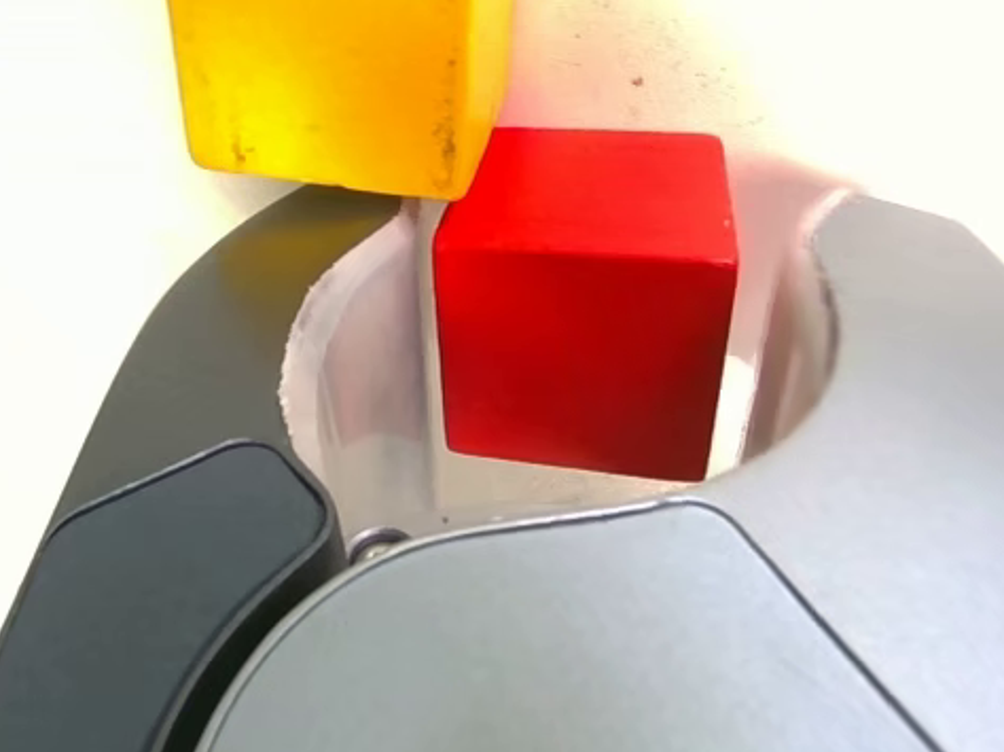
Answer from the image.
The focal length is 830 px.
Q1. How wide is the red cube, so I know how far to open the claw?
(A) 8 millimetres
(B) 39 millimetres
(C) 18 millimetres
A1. B

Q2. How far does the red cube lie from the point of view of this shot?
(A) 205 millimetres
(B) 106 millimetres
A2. B

